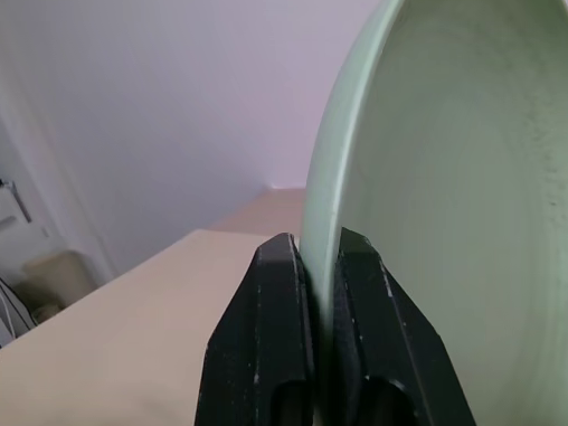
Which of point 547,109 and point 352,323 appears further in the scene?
point 547,109

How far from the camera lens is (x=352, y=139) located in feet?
0.25

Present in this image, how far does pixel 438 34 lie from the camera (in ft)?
0.43

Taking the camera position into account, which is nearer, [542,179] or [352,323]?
[352,323]

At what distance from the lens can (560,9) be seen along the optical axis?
15.3 centimetres

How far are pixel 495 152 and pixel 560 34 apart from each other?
0.05 m

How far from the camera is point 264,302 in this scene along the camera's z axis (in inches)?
2.62

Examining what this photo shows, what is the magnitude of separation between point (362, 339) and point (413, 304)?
10 millimetres

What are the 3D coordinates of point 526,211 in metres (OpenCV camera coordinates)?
(0.100, 0.000, 0.187)

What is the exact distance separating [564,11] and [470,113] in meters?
0.05

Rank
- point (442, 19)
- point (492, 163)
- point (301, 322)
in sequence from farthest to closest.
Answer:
point (492, 163) → point (442, 19) → point (301, 322)

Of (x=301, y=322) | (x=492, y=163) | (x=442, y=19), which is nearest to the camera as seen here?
(x=301, y=322)

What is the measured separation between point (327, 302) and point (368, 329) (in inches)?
0.39

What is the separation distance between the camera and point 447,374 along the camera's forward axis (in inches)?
2.47

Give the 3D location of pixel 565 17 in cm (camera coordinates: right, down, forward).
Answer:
(9.7, -6.8, 15.6)

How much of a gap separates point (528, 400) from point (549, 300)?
4.4 centimetres

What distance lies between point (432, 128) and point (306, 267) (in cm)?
8.2

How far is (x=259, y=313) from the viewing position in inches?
2.58

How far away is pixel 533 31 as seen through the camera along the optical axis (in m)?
0.16

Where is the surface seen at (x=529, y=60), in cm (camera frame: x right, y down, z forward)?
(9.0, -5.6, 16.6)

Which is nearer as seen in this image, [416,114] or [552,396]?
[416,114]

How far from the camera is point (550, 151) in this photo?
18.7 cm

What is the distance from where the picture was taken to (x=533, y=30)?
158 mm
